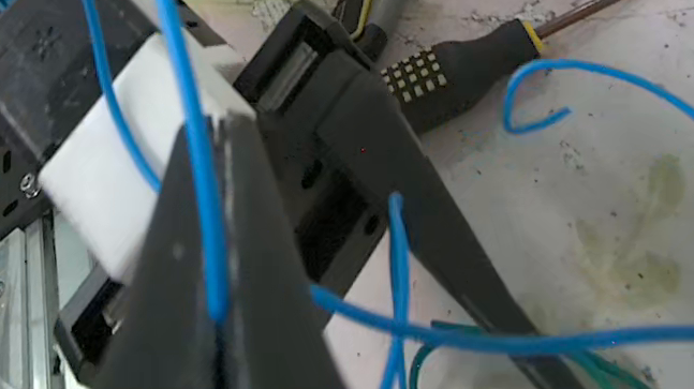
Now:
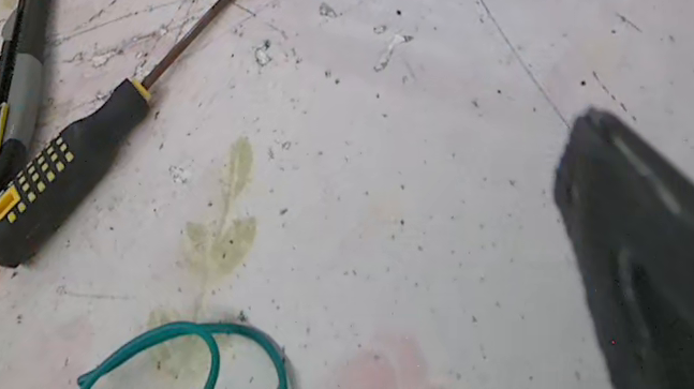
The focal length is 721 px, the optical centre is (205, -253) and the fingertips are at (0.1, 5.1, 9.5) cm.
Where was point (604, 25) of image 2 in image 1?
out of view
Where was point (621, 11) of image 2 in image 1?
out of view
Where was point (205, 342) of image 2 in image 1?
[597, 381]
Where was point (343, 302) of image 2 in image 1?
out of view
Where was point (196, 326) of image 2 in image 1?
[584, 352]
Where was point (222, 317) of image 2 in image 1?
[619, 360]
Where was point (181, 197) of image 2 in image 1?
[573, 185]
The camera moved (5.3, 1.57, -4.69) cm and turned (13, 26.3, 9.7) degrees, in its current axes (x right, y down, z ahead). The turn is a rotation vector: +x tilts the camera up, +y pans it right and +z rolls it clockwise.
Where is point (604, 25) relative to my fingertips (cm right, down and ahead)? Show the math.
In image 1: out of view, so can't triangulate
Estimated depth: about 28.5 cm
Right of the camera: about 15.8 cm
Down from the camera: about 10.3 cm
From the fingertips = (right, down, depth) - fingertips = (15.8, 10.3, 28.5) - (0.1, 5.1, 9.5) = (15.7, 5.2, 19.0) cm
If I closed now, would that point be between the fingertips? no
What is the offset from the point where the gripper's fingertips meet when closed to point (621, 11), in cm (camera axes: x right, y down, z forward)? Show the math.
In image 1: out of view, so can't triangulate
Estimated depth: about 28.5 cm
Right of the camera: about 16.5 cm
Down from the camera: about 9.8 cm
From the fingertips = (right, down, depth) - fingertips = (16.5, 9.8, 28.5) - (0.1, 5.1, 9.5) = (16.4, 4.7, 19.0) cm
If I closed now, would that point be between the fingertips? no
